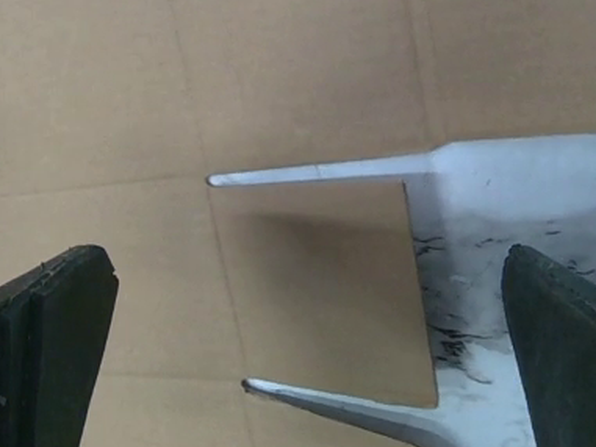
> Point (71, 94) — depth?
approx. 18.9 cm
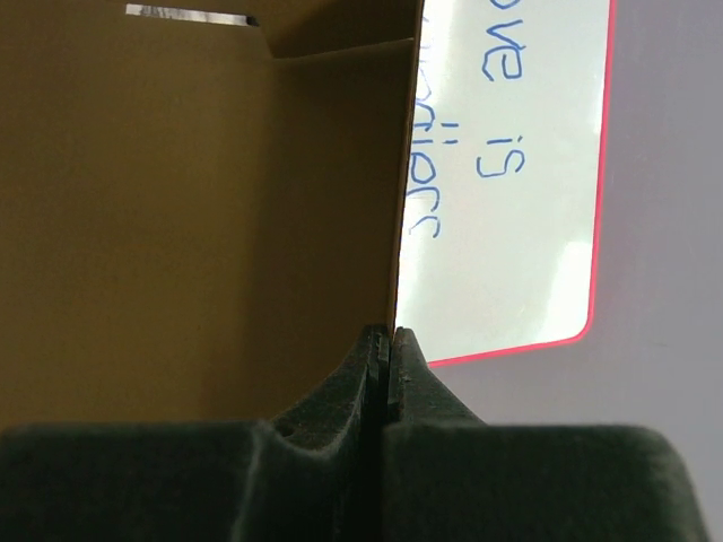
> Point (403, 414) — depth?
approx. 8.0 cm
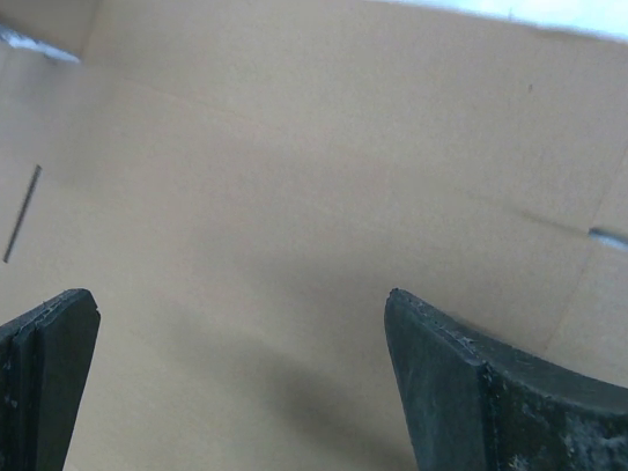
> Point (140, 145) — depth?
approx. 24.5 cm
